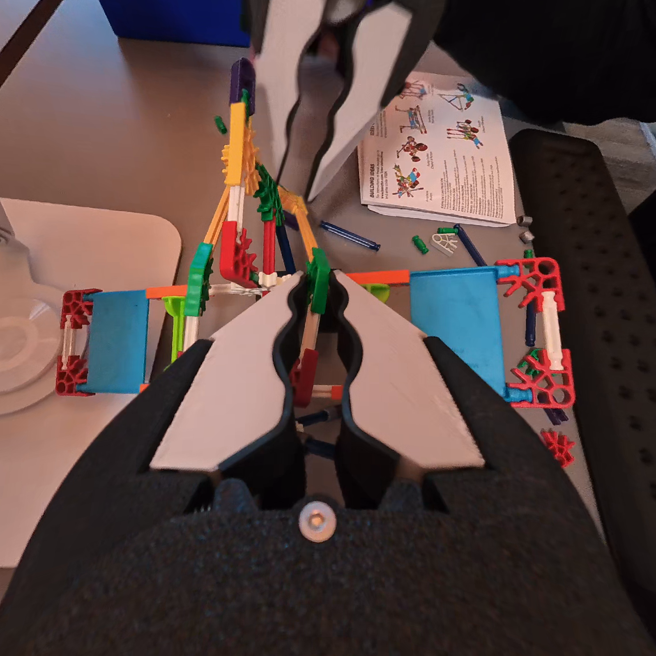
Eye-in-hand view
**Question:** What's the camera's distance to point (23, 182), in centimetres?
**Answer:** Maybe 25.3 centimetres.

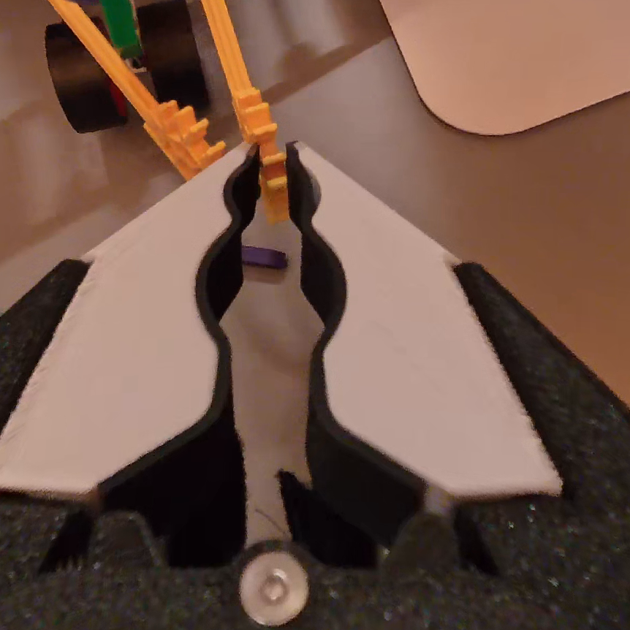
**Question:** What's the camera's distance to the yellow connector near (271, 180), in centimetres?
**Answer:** Maybe 14.1 centimetres.

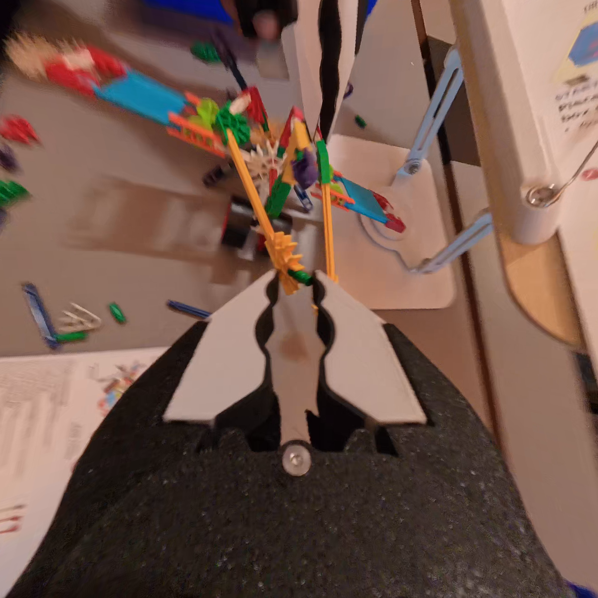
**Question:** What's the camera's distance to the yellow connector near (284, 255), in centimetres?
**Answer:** Maybe 14.1 centimetres.

